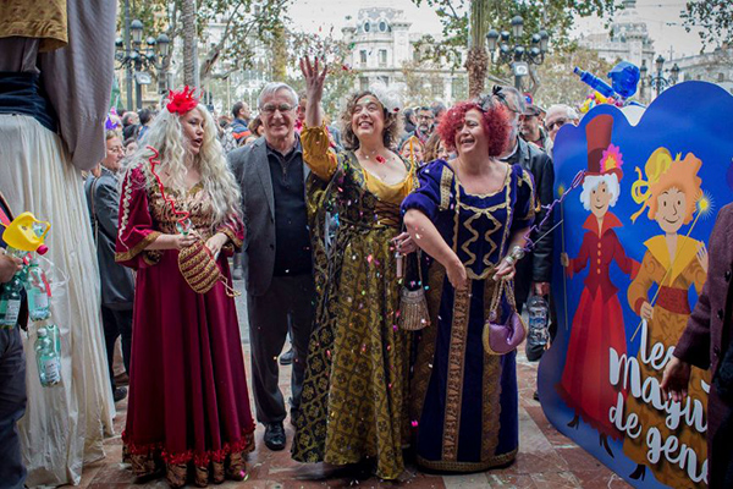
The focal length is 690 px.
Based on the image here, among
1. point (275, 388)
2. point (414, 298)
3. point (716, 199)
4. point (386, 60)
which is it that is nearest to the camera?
point (716, 199)

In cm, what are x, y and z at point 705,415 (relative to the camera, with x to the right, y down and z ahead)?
(149, 75, 303)

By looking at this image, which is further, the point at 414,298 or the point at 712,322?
the point at 414,298

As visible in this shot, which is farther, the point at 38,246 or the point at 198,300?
the point at 198,300

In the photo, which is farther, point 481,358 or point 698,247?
point 481,358

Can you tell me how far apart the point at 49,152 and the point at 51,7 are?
2.46 ft

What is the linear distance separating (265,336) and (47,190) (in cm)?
147

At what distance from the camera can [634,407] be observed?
3.54m

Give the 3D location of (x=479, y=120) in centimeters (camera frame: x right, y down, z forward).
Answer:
(59, -65, 360)

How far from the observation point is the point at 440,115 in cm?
379

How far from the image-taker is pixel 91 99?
3.82 m

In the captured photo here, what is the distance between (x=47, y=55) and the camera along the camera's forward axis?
3.66 metres

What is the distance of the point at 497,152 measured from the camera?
12.1 ft

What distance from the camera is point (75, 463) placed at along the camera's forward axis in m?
3.72

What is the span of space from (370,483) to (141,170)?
6.77ft

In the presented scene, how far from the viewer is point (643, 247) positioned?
345cm

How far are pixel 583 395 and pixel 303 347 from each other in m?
1.69

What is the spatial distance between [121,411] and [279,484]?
1663mm

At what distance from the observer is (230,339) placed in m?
3.82

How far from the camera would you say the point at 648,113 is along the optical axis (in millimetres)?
3385

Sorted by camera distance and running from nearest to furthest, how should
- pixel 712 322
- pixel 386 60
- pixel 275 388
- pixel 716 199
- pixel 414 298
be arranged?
pixel 712 322 < pixel 716 199 < pixel 414 298 < pixel 275 388 < pixel 386 60

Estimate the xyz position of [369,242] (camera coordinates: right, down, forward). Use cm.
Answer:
(2, -1, 371)

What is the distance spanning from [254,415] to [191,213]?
1760 millimetres
